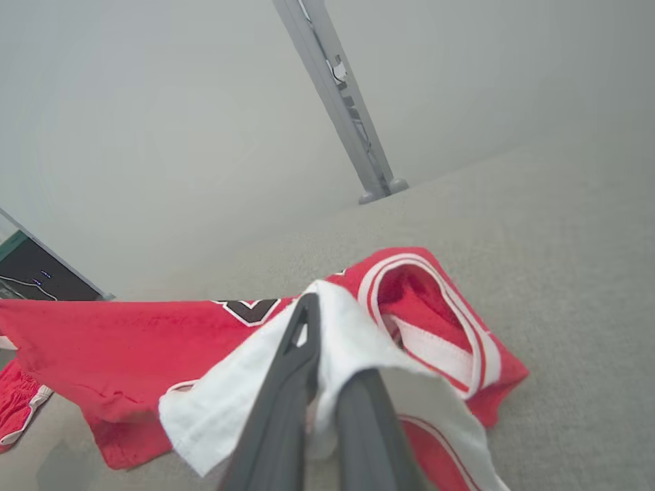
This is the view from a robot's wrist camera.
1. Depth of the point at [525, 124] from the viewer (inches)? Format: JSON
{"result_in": 24.6}
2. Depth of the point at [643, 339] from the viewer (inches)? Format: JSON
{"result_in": 7.2}
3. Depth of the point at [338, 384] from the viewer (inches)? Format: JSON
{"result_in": 2.7}
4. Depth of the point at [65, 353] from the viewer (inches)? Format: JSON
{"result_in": 10.1}
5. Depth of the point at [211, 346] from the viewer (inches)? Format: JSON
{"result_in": 10.5}
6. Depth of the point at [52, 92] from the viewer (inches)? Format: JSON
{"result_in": 27.6}
